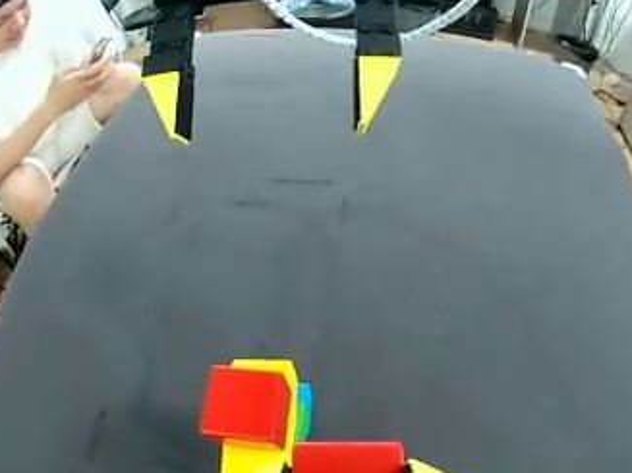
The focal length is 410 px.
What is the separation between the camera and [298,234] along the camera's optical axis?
1.151ft

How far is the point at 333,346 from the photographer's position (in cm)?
28.6

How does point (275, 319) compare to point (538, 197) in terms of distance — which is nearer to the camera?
point (275, 319)

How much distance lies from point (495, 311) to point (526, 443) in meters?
0.106

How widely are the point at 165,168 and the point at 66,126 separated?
951 millimetres

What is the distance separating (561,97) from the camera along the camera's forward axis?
1.596 ft

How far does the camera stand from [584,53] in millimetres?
1709

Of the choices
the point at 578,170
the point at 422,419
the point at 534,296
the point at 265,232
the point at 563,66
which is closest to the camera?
the point at 422,419

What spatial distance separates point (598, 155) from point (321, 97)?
1.139 ft

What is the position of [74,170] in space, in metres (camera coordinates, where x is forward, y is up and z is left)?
(0.447, 0.096, 0.303)

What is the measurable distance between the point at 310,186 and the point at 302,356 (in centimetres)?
16.9

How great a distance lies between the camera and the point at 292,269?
330 millimetres

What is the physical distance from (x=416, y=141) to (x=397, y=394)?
0.884ft

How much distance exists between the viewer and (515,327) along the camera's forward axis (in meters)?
0.284

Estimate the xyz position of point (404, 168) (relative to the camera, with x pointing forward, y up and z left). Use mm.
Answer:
(395, 69, -86)

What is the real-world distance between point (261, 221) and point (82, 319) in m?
0.186

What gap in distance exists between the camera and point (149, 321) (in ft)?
1.013

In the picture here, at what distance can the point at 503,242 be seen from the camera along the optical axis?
13.17 inches

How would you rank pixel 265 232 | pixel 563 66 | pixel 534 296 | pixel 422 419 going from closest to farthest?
pixel 422 419 → pixel 534 296 → pixel 265 232 → pixel 563 66

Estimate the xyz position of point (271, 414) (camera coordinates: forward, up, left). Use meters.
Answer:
(0.148, -0.069, 0.018)

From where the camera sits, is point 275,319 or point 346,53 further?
point 346,53

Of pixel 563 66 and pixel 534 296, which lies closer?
pixel 534 296

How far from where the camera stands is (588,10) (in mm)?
1846
